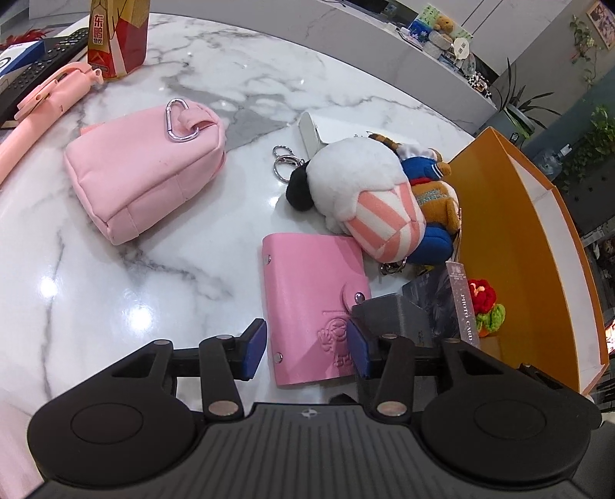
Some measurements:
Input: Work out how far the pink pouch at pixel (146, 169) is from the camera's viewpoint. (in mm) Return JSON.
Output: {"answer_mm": 136}
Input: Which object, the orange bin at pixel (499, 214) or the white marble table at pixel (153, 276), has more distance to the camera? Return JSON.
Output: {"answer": "orange bin"}
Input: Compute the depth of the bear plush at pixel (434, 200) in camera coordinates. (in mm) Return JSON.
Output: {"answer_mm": 214}
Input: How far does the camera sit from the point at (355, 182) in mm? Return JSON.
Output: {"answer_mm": 188}
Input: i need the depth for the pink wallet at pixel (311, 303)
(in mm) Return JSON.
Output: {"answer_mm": 168}
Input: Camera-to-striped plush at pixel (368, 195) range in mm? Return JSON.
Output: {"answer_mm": 187}
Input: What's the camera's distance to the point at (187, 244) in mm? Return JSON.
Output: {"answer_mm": 172}
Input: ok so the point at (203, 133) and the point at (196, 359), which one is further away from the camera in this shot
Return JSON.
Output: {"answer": "point at (203, 133)"}
